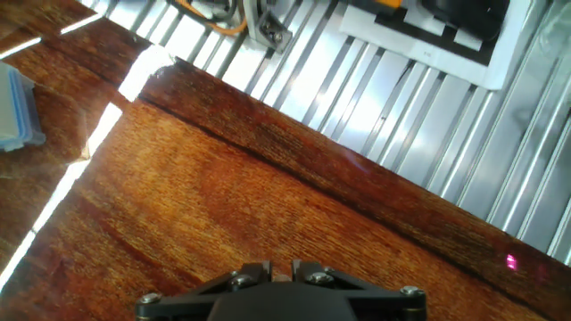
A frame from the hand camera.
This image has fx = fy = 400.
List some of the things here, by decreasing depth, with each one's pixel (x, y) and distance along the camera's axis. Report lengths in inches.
metal bracket: [265, 28], 18.7 in
clear blue plastic container: [20, 126], 16.9 in

